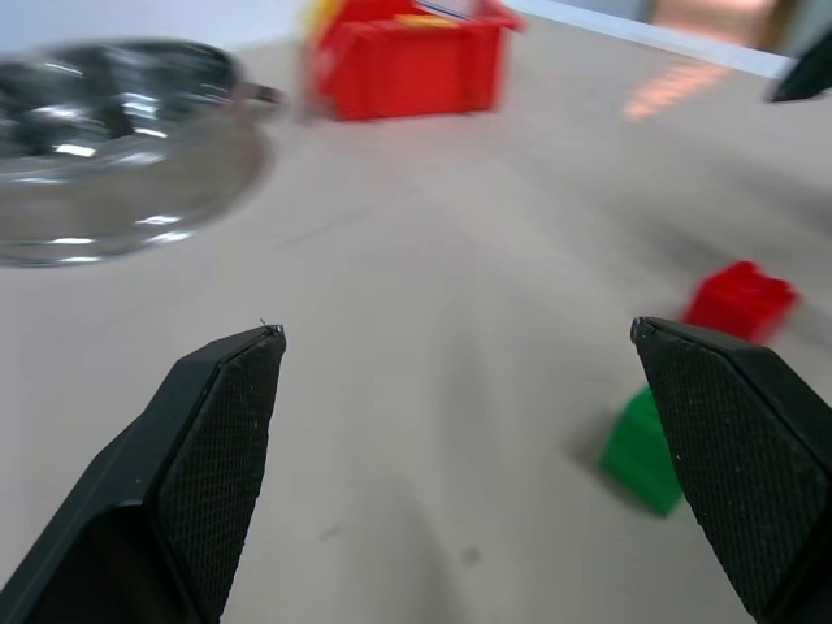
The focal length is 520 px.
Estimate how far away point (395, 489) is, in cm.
19.1
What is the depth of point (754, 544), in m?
0.066
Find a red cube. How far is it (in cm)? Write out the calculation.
Location: (741, 302)
Edges: (702, 283), (780, 324)
Apparent span = √((780 − 702)² + (324 − 283)²) = 88 px
Physical span ≈ 3.5 cm
Distance from the camera = focal length × physical span ÷ apparent span = 520 × 3.5 ÷ 88 = 20.7 cm
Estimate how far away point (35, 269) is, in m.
0.298
